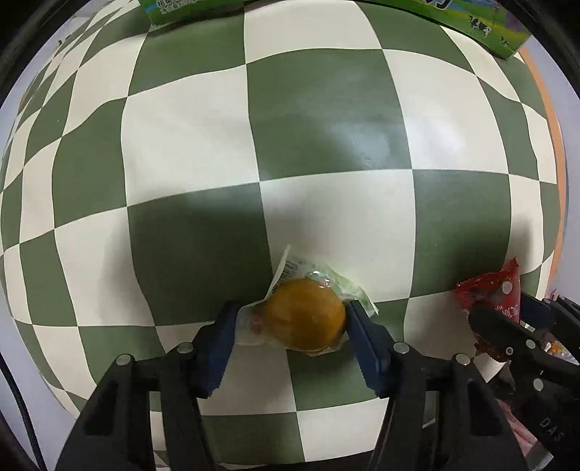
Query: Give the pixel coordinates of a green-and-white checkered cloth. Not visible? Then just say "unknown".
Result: <326, 126>
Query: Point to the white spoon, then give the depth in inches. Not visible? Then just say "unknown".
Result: unknown
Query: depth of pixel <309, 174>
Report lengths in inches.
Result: 3.8 inches
